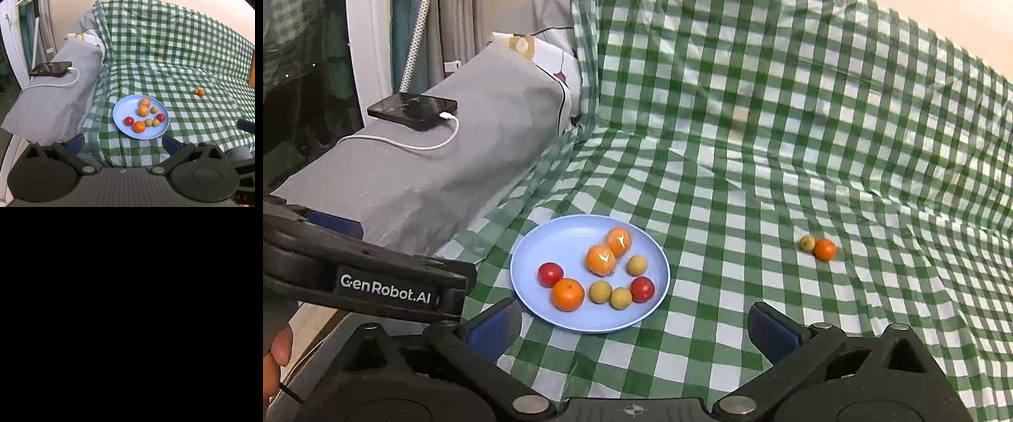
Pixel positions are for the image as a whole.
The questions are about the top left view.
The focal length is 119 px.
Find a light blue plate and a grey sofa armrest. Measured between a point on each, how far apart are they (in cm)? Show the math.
Light blue plate: pixel (124, 111), depth: about 42.8 cm
Grey sofa armrest: pixel (53, 102), depth: about 25.9 cm
Gap in the image plane: about 18.1 cm
Depth gap = 42.8 - 25.9 = 16.9 cm
Distance = sqrt(gap in the image plane^2 + depth gap^2) = sqrt(18.1^2 + 16.9^2) = 24.8 cm
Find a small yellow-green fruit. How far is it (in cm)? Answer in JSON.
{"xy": [195, 91], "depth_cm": 53.0}
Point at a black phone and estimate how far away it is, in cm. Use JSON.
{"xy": [51, 68], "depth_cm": 31.9}
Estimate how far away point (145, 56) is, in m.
0.71
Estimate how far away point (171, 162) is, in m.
0.07
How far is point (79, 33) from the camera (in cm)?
55.7
